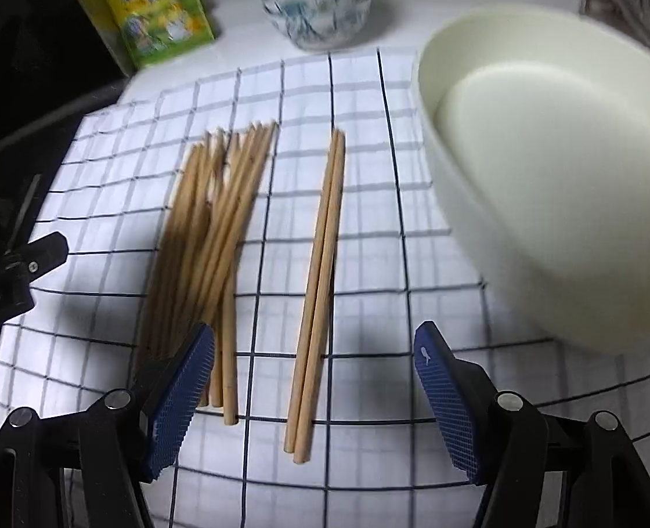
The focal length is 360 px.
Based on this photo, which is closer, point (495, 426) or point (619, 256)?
point (495, 426)

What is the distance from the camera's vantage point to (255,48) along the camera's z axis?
1.229ft

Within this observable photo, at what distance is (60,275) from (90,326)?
0.07 m

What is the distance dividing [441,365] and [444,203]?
0.391 ft

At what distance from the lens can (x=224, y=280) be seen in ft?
0.77

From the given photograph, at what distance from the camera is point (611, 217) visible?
183 millimetres

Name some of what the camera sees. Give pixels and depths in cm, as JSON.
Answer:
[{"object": "white checked cloth", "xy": [370, 122], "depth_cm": 28.0}, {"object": "yellow pouch", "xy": [158, 6], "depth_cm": 34.4}, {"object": "wide cream basin", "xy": [596, 210], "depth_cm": 18.7}]

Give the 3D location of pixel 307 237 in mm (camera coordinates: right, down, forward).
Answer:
(-12, -18, 242)

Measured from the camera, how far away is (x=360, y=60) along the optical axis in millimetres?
300

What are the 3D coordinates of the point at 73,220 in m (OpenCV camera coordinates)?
(-0.250, -0.040, 0.290)

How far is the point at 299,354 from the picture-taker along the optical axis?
20.7cm

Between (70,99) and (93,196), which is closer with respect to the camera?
(93,196)

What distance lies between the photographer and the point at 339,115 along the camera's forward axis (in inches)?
11.37

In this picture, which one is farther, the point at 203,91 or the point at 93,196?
the point at 203,91

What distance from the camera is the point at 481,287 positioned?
208mm

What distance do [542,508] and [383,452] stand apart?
10.7 cm

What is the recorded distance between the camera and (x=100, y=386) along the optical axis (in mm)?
215

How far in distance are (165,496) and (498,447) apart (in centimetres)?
20.8
